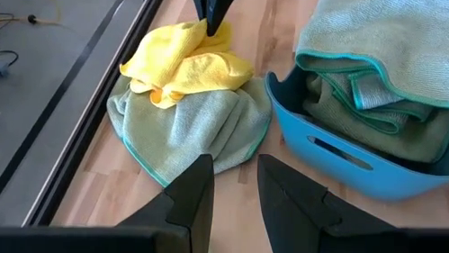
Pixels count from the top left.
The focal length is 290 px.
L/R of the pale green towel located at (190, 121) w.r.t. gripper: left
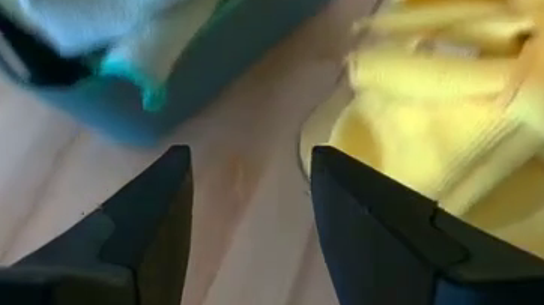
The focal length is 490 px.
L/R of the yellow towels located at (519, 77) w.r.t. gripper: right
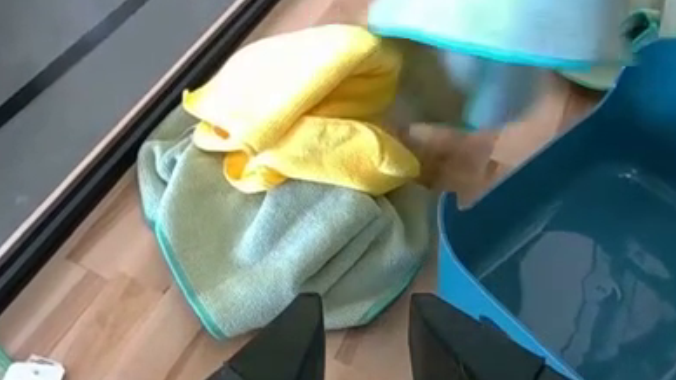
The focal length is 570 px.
L/R of the yellow towel located at (297, 107) w.r.t. gripper: left
